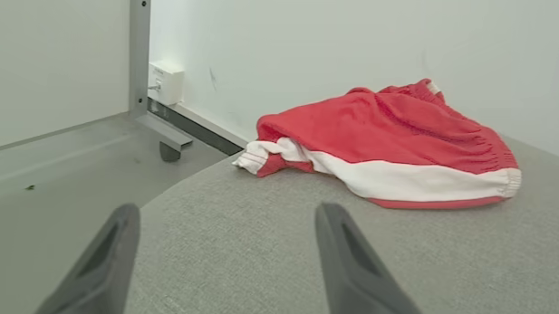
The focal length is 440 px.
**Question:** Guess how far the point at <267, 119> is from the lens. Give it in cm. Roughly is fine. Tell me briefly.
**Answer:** 43 cm, roughly.

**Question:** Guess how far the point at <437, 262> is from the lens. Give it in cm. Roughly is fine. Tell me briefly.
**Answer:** 32 cm, roughly.

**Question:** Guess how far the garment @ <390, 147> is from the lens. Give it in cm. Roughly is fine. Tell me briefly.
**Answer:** 39 cm, roughly.

